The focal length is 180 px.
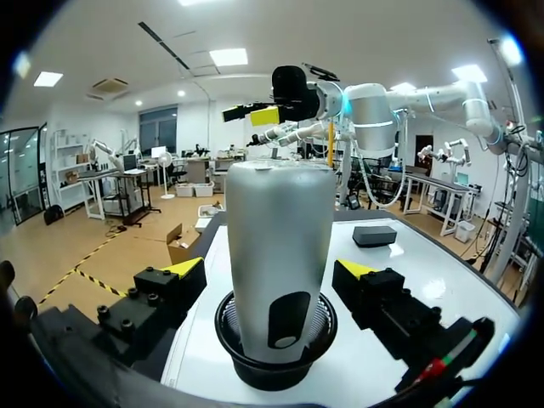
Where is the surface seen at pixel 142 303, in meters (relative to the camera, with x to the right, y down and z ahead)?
(-0.053, 0.043, 0.050)

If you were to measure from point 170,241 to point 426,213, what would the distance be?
14.089ft

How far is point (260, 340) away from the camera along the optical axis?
78mm

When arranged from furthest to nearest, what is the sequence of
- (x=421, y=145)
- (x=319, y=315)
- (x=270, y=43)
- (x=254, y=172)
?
(x=421, y=145) → (x=270, y=43) → (x=319, y=315) → (x=254, y=172)

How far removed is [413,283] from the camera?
0.733 feet

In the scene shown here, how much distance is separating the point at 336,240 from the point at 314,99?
0.32 meters

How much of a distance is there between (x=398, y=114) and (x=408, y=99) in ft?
0.26

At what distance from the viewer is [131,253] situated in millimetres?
1386

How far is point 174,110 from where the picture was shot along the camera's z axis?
4.55 meters

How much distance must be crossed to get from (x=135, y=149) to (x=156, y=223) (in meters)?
1.63

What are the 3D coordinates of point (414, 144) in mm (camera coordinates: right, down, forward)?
(4531, -1722, 4198)

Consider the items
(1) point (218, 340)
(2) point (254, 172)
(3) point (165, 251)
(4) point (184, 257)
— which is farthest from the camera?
(3) point (165, 251)

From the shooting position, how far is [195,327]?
6.48 inches

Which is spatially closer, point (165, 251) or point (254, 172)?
point (254, 172)

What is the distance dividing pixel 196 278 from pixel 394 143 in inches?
17.72

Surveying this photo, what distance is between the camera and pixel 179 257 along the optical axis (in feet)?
4.11

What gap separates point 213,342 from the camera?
5.87 inches

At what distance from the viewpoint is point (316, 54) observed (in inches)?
86.46

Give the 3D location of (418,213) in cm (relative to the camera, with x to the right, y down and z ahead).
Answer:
(295.4, 31.5, 272.3)

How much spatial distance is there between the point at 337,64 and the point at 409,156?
385.0cm

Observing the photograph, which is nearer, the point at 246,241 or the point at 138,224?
the point at 246,241

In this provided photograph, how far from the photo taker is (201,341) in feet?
0.48

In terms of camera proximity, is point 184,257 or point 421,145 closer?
point 184,257
